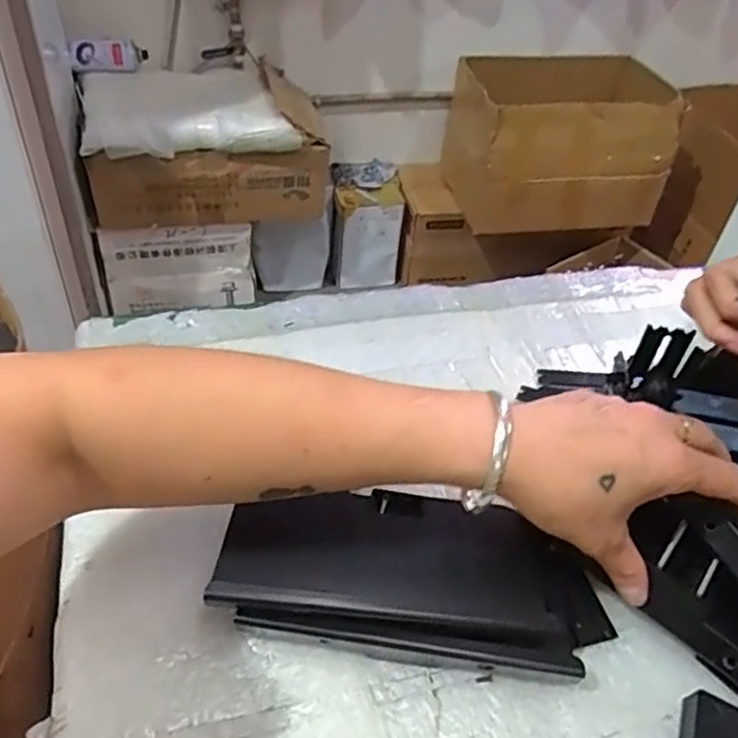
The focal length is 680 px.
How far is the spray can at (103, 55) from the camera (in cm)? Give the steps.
Edge pixels: (68, 55), (148, 54)
True size ~ 17.4 cm
Apparent size = sqrt((148 - 68)**2 + (55 - 54)**2) = 80 px
Distance = focal length * true size / apparent size = 680 * 17.4 / 80 = 147.9 cm
